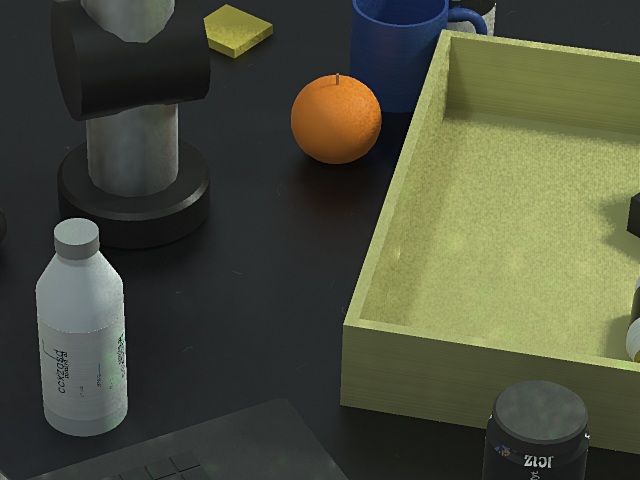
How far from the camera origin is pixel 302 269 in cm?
173.3

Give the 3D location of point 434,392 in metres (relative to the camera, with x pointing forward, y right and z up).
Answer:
(1.583, 0.081, -0.108)

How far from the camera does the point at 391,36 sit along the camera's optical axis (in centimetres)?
186.2

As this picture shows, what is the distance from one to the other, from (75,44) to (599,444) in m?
0.480

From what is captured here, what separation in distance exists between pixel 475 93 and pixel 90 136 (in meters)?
0.352

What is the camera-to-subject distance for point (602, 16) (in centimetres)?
203.9

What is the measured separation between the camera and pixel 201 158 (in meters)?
1.787

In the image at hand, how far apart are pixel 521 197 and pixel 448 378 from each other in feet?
0.923

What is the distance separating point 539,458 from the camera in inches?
56.36

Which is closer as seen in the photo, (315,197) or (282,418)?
(282,418)

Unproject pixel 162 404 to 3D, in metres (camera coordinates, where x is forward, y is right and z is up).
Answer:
(1.605, -0.113, -0.118)

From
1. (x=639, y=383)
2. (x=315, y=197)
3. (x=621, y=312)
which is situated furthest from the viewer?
(x=315, y=197)

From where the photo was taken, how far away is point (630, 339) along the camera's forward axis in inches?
63.96

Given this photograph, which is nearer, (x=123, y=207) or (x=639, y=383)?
(x=639, y=383)

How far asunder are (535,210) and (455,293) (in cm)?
12.9

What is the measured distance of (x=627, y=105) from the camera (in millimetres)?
1869

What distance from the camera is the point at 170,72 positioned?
167.2 centimetres

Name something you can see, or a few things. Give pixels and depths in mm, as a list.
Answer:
- tile (234, 30): 1989 mm
- bottle (81, 334): 1520 mm
